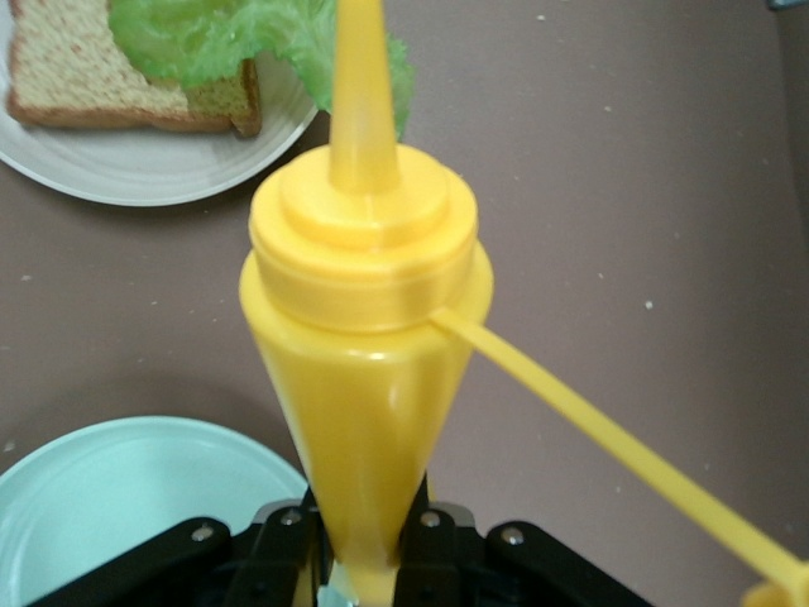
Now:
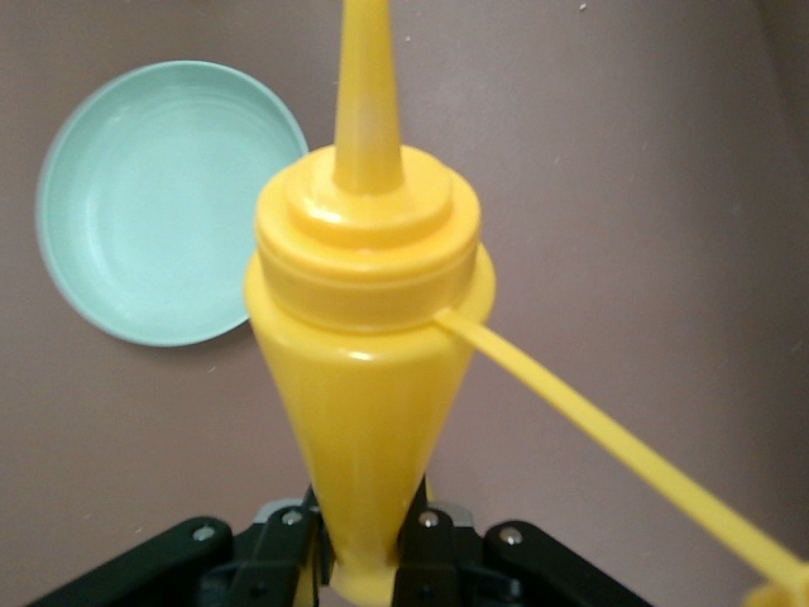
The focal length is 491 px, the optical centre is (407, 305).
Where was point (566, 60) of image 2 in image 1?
[627, 368]
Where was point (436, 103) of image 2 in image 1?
[481, 423]
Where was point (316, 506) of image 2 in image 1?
on the gripper
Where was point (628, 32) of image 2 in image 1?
[691, 334]
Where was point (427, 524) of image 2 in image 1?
on the gripper
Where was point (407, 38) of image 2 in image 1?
hidden
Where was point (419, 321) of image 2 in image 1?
moved
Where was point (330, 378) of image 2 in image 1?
moved
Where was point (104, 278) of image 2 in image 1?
out of view
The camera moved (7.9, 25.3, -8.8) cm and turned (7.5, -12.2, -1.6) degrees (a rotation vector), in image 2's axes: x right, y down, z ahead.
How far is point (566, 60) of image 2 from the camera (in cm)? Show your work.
Same point in image 1: (627, 368)
Lens distortion: small
With the camera's turn undone = (627, 368) rotated by (-7.5, 12.2, 1.6) degrees = (774, 457)
Parallax in y = 457 - 60 = 397 px
Pixels from centre = 457 - 305 = 152 px
Depth = (focal length · move down - pixels from centre · move ahead) / parallax = (491 · 25.3 - 152 · (-8.8)) / 397 = (12422.3 - (-1337.6)) / 397 = 13759.9 / 397 = 34.7 cm
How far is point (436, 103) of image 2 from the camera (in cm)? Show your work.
Same point in image 1: (481, 423)
Lens distortion: small
With the camera's turn undone = (481, 423) rotated by (-7.5, 12.2, 1.6) degrees = (594, 507)
Parallax in y = 507 - 103 = 404 px
Pixels from centre = 507 - 305 = 202 px
Depth = (focal length · move down - pixels from centre · move ahead) / parallax = (491 · 25.3 - 202 · (-8.8)) / 404 = (12422.3 - (-1777.6)) / 404 = 14199.9 / 404 = 35.1 cm
